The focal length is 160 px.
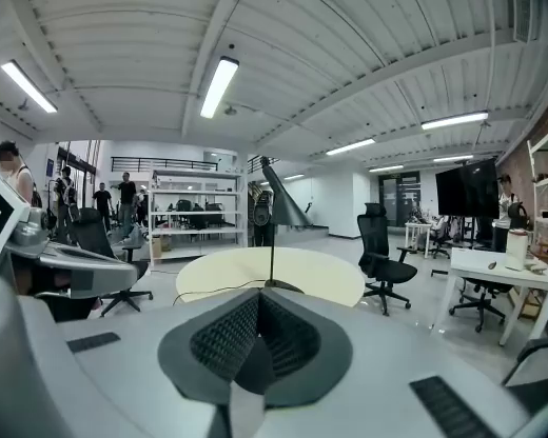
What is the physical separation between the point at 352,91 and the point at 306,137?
2.110 metres

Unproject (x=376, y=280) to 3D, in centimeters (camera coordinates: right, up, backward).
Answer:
(115.6, -70.0, -160.6)

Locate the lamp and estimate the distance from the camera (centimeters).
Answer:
[281,197], 58.9 centimeters

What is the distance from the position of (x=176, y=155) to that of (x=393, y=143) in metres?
9.281

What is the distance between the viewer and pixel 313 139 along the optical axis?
403.0 cm

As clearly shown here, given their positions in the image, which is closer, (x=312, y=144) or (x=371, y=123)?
(x=371, y=123)

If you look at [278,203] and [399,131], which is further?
[399,131]

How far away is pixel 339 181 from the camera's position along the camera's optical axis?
18.139ft

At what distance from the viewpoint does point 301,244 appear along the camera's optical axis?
5.017 meters

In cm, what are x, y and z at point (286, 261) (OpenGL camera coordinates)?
(8.6, -29.9, -111.0)

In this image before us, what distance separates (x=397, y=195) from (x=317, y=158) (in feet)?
11.237

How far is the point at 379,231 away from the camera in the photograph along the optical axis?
1.851 m

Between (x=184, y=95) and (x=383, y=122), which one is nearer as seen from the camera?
(x=184, y=95)

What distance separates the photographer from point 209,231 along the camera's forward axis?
3.235m

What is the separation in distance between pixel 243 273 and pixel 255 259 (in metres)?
0.254

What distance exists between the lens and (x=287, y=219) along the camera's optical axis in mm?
548

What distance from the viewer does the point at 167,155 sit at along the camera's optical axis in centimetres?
688.1

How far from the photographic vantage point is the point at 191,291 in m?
0.640
